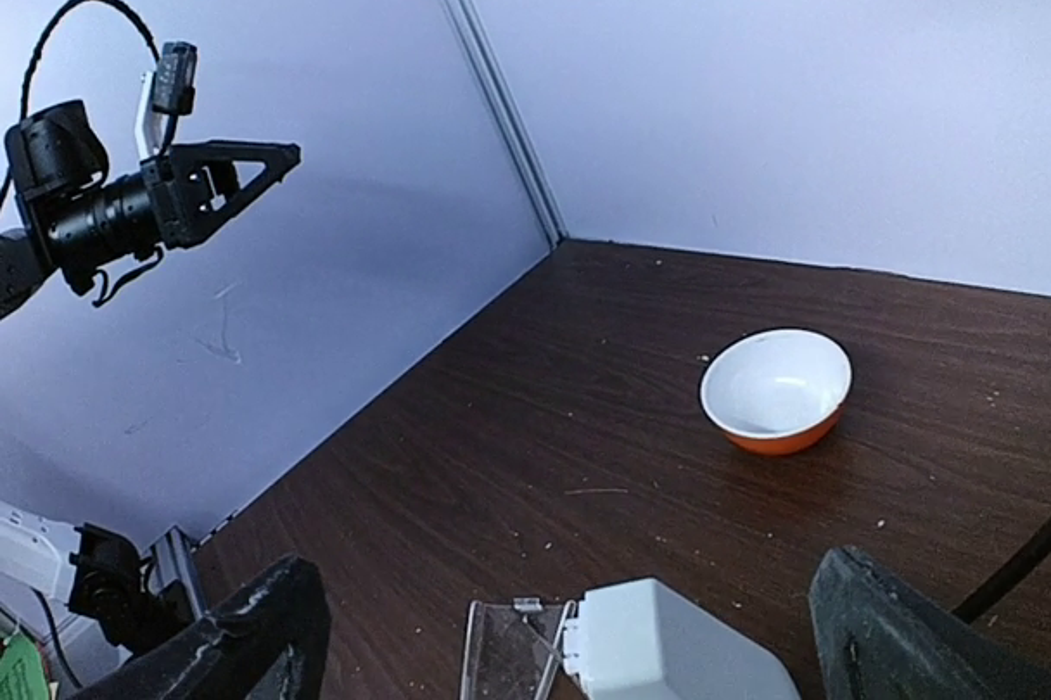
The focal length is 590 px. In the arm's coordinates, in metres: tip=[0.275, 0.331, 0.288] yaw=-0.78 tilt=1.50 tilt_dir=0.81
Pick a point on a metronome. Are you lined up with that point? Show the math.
Metronome: at (671, 659)
Spot straight below the gripper: below the picture
Error right in the picture ≈ 0.000 m
Error up in the picture ≈ 0.025 m
Picture right, in the arm's axes = (cos(yaw), sin(yaw)) = (cos(-0.78), sin(-0.78)) = (0.711, -0.703)
Picture up, in the arm's axes = (-sin(yaw), cos(yaw)) = (0.703, 0.711)
Move = error right · picture right + error up · picture up = 0.000 · (0.711, -0.703) + 0.025 · (0.703, 0.711) = (0.018, 0.018) m
Goal = tip + move = (0.275, 0.331) + (0.018, 0.018) = (0.293, 0.349) m
Distance to move = √(0.018² + 0.018²) = 0.025 m
Lined up (within 0.02 m)? 0.025 ≥ 0.02, so no
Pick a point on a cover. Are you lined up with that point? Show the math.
Cover: at (510, 659)
Spot straight below the gripper: below the picture
Error right in the picture ≈ -0.144 m
Error up in the picture ≈ 0.133 m
Picture right, in the arm's axes = (cos(yaw), sin(yaw)) = (cos(-0.78), sin(-0.78)) = (0.711, -0.703)
Picture up, in the arm's axes = (-sin(yaw), cos(yaw)) = (0.703, 0.711)
Move = error right · picture right + error up · picture up = -0.144 · (0.711, -0.703) + 0.133 · (0.703, 0.711) = (-0.009, 0.196) m
Goal = tip + move = (0.275, 0.331) + (-0.009, 0.196) = (0.266, 0.527) m
Distance to move = √((-0.009)² + 0.196²) = 0.196 m
Lined up (within 0.02 m)? 0.196 ≥ 0.02, so no
